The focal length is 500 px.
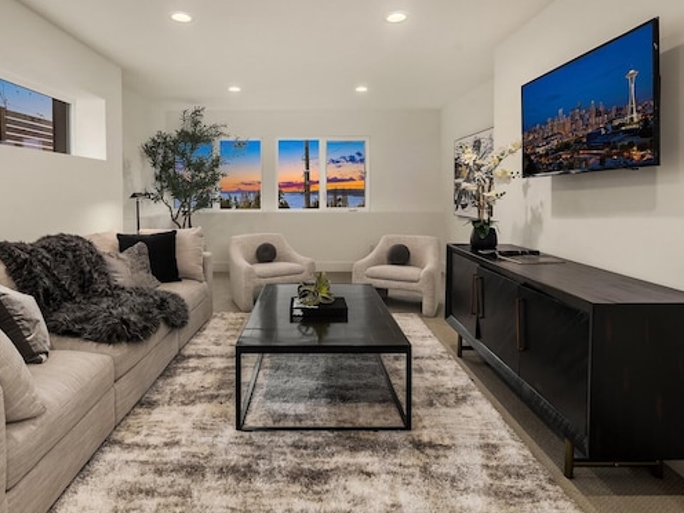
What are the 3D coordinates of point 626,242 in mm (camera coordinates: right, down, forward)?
(1472, -75, 2713)

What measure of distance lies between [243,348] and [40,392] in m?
0.91

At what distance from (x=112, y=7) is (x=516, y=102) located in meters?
3.09

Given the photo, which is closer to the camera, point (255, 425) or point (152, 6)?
point (255, 425)

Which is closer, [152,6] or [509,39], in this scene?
[152,6]

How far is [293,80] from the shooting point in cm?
572

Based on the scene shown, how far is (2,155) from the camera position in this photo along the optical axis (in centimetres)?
323

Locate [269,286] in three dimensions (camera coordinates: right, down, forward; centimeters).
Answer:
(-61, 25, 418)

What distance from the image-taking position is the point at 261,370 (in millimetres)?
3330

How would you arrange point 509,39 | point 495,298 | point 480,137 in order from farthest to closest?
1. point 480,137
2. point 509,39
3. point 495,298

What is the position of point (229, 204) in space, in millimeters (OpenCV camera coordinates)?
(-1808, -828, 7971)

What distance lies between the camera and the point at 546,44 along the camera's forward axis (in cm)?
363

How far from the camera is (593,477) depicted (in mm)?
2178

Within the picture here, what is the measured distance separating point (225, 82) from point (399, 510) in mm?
5097

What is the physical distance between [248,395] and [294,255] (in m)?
3.20

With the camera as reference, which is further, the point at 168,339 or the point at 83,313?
the point at 168,339

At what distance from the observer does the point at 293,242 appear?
794 centimetres

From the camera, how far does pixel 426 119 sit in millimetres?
7966

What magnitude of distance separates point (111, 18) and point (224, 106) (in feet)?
12.1

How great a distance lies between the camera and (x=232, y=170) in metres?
7.96

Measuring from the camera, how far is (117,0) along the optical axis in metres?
3.33

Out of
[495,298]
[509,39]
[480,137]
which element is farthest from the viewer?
[480,137]

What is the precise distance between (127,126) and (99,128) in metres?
1.59
